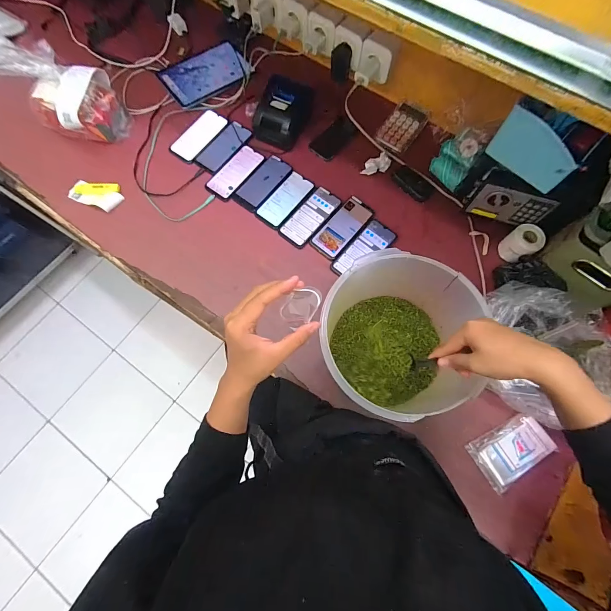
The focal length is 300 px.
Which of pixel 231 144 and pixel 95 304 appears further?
pixel 95 304

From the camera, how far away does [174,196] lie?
79.2cm

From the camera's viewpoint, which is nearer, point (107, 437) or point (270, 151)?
point (270, 151)

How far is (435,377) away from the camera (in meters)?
0.564

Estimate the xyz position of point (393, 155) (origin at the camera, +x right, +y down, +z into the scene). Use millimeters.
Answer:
(232, -388, 794)

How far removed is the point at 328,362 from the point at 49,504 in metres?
1.618

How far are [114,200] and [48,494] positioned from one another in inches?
53.65

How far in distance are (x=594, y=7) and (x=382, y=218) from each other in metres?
0.448

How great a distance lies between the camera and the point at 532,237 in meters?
0.657

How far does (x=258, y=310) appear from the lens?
0.329 m

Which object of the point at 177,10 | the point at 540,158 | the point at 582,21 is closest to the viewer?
the point at 582,21

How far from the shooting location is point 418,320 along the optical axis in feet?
1.977

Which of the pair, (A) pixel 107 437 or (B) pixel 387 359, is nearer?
(B) pixel 387 359

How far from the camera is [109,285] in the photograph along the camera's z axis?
157.3 cm

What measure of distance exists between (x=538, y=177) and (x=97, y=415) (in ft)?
6.039

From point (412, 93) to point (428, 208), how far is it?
32.3cm

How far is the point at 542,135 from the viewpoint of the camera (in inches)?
20.20

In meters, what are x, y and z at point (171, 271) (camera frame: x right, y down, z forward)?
(-0.316, -0.078, 0.732)

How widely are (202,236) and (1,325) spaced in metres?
1.447

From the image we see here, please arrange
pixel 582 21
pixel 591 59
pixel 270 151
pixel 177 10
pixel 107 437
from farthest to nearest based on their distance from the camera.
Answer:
pixel 107 437 > pixel 177 10 > pixel 270 151 > pixel 582 21 > pixel 591 59

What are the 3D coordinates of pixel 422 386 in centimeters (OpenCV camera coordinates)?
(22.5, 15.5, 56.7)

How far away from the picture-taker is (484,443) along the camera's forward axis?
0.592 metres

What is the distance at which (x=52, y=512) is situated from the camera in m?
1.290
